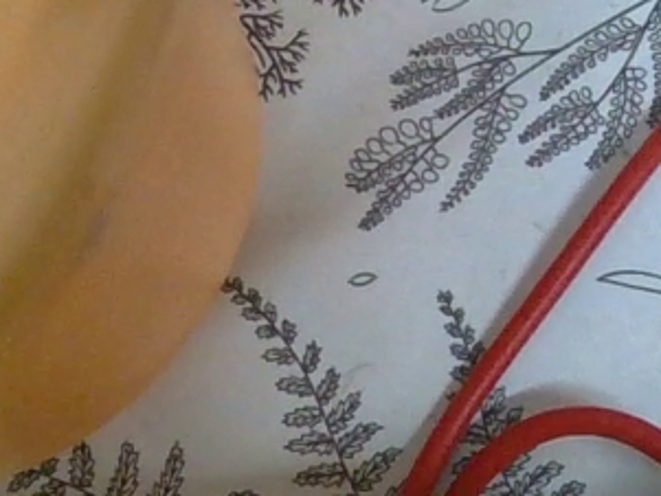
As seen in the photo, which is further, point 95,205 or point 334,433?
point 334,433

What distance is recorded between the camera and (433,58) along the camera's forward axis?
0.365 feet

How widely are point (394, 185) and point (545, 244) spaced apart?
0.80 inches

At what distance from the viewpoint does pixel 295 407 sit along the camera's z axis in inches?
4.08

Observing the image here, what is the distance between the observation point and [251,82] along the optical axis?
0.362 ft

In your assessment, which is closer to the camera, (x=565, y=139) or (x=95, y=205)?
(x=95, y=205)

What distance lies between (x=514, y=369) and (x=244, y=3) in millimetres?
61

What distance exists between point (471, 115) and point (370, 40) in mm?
17

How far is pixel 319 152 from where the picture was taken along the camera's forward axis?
0.363 feet

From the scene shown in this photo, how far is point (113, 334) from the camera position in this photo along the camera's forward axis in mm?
79

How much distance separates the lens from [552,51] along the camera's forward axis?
109 mm

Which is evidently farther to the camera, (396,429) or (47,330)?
(396,429)

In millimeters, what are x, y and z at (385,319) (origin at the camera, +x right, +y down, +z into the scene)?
(7, 9, 104)

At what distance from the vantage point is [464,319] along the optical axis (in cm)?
10.3

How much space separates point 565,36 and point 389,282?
0.129 feet

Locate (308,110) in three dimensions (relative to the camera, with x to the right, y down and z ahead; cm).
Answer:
(-0.3, -1.8, 11.2)

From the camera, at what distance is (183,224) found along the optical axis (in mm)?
87

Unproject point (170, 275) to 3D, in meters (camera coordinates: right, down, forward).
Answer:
(-0.016, 0.003, 0.087)

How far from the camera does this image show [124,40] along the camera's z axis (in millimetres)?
44
